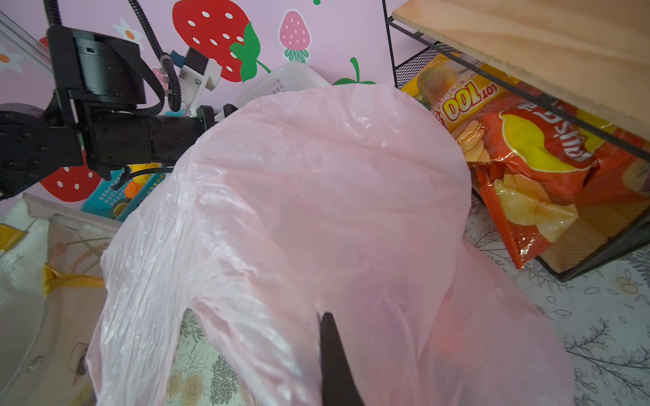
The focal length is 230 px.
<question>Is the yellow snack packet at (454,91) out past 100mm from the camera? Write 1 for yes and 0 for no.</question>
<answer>1</answer>
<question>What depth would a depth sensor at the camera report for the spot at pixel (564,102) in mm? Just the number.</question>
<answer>150</answer>
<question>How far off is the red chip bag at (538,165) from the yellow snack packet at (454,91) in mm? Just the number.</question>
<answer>124</answer>
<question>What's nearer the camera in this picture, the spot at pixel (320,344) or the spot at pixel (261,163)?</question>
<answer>spot at pixel (320,344)</answer>
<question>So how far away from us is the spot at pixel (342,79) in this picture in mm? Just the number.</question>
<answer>513</answer>
